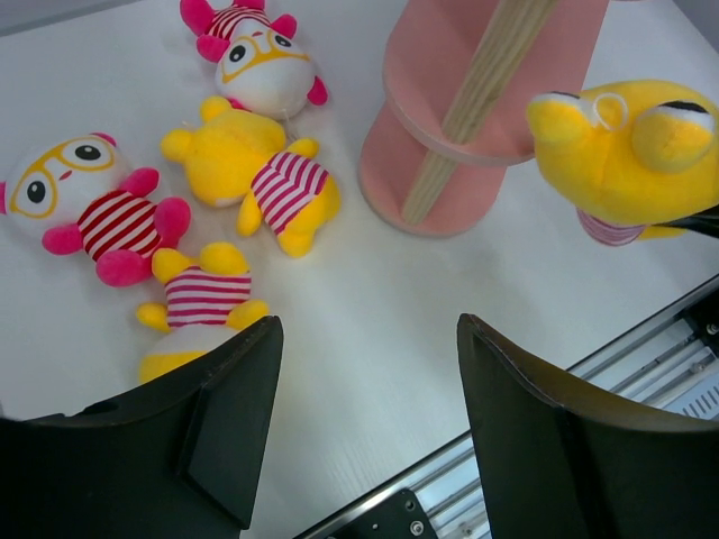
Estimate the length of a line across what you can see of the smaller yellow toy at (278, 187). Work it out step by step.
Real size ≈ 16.8 cm
Edge pixels: (198, 129), (325, 221)
Apparent size = √((325 - 198)² + (221 - 129)²) = 157 px
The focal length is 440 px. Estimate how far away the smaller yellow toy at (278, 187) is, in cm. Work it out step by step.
Depth = focal length × real size / apparent size = 440 × 16.8 / 157 = 47.1 cm
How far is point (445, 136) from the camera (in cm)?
36.4
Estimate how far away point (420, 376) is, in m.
0.492
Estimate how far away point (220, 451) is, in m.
0.091
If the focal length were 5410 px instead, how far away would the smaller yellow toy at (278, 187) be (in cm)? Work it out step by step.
Depth = focal length × real size / apparent size = 5410 × 16.8 / 157 = 578.9 cm
